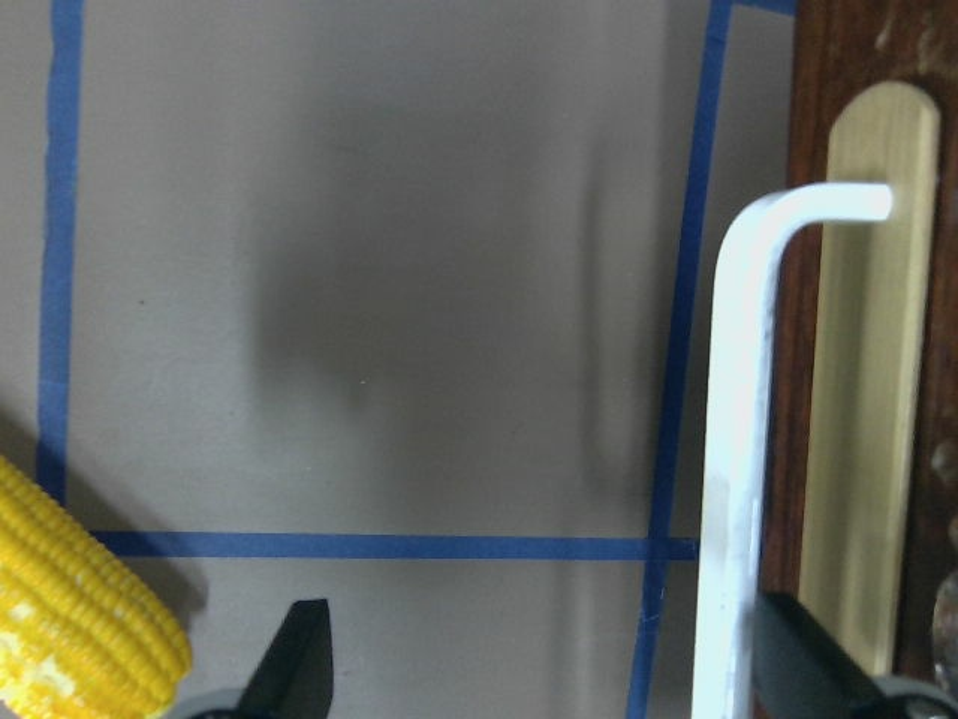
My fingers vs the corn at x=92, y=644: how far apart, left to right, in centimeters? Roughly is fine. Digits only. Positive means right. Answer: -14
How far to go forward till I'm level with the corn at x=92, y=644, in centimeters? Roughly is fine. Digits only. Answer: 5
